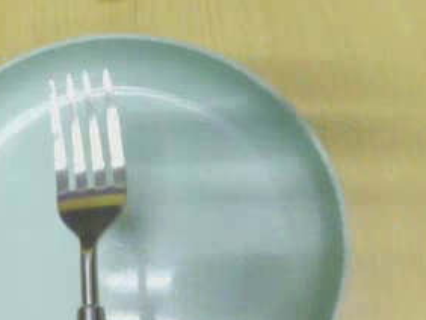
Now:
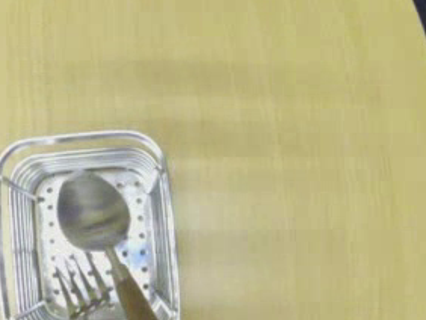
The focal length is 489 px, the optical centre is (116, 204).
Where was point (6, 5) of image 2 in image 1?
[406, 8]
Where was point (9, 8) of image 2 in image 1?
[411, 12]
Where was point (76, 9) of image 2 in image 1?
out of view
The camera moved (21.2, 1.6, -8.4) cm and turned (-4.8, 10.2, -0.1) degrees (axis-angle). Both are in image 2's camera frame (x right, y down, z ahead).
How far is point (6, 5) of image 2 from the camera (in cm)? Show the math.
Same point in image 1: (406, 8)
Lens distortion: too large to triangulate
Estimated depth ~ 32.7 cm
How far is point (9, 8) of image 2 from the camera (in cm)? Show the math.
Same point in image 1: (411, 12)
Lens distortion: too large to triangulate
Estimated depth ~ 32.6 cm
